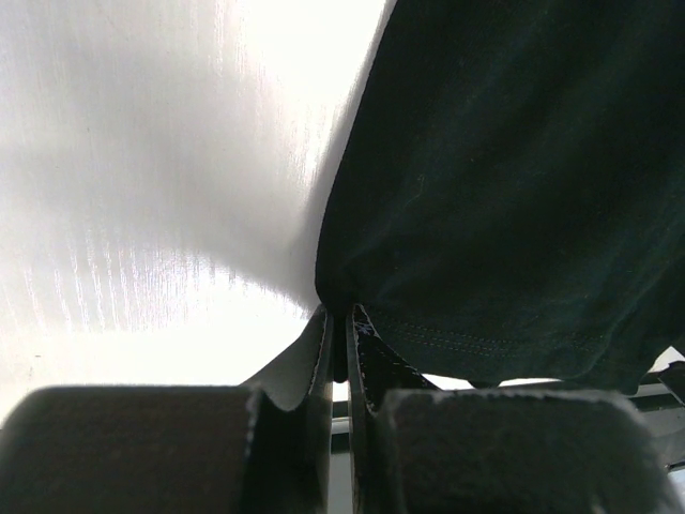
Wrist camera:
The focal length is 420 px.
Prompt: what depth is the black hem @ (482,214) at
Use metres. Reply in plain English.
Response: From the viewpoint of this photo, the black hem @ (482,214) is 0.133 metres away.

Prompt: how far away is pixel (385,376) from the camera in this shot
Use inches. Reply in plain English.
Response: The distance from the camera to pixel (385,376) is 3.2 inches.

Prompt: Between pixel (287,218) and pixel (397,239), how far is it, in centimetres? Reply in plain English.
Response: The Euclidean distance from pixel (397,239) to pixel (287,218) measures 3.5 centimetres.

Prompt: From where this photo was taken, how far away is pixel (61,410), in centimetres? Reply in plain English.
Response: Pixel (61,410) sits 3.1 centimetres from the camera.

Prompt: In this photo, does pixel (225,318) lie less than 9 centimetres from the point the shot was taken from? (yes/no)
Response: No.

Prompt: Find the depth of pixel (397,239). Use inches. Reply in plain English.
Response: From the viewpoint of this photo, pixel (397,239) is 5.1 inches away.

